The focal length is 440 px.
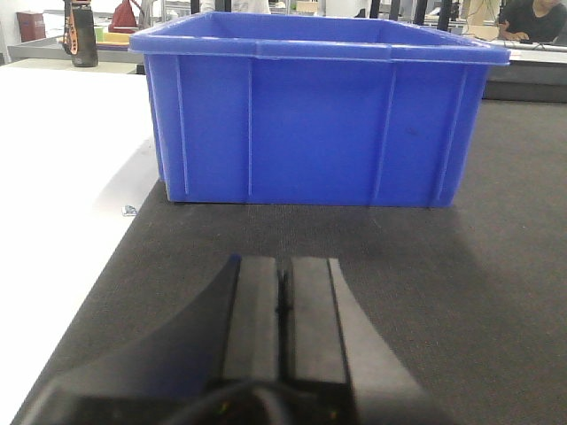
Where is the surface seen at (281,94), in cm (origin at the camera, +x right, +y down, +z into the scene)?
(0.9, -9.5, 42.1)

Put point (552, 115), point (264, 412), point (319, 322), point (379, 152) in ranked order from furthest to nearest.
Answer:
1. point (552, 115)
2. point (379, 152)
3. point (319, 322)
4. point (264, 412)

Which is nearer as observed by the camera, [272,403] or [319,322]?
[272,403]

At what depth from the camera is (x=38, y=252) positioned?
1.358 ft

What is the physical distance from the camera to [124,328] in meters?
0.30

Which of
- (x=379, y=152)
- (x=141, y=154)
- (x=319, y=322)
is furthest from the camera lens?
(x=141, y=154)

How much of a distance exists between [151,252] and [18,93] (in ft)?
2.81

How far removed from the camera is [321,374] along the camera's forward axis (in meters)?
0.07

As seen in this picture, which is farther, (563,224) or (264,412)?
(563,224)

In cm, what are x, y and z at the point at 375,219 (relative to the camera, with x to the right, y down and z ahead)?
(10.7, 2.8, 45.4)

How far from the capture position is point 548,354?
0.29 m

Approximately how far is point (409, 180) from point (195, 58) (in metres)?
0.25

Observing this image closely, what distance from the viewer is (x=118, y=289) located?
340mm

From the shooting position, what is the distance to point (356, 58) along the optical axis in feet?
1.32

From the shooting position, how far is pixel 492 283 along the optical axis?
0.36 metres

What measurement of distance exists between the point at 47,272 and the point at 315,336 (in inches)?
14.34

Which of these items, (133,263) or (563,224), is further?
(563,224)

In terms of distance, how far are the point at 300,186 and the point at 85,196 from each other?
26.5cm

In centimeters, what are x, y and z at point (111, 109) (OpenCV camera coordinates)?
(-33.9, -17.6, 93.0)

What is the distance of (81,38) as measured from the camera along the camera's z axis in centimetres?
134.2

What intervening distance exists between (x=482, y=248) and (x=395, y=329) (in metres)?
0.16

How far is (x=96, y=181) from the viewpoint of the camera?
576 mm

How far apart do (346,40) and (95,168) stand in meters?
0.49
